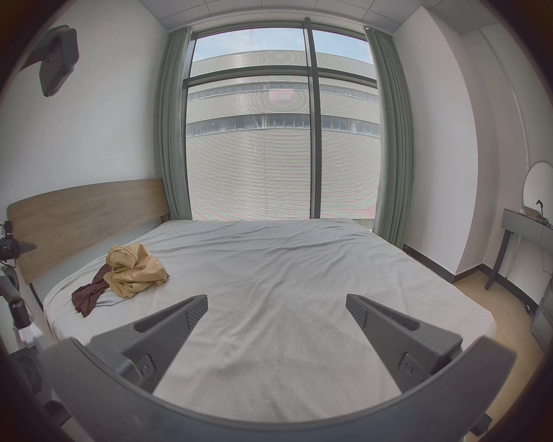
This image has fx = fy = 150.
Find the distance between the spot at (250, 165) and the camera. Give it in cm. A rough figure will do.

150

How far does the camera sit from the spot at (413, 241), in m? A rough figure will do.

1.28

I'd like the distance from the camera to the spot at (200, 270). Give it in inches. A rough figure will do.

25

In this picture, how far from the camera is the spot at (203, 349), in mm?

283

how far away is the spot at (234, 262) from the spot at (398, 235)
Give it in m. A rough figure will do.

1.71

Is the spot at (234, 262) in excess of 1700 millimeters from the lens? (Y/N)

N

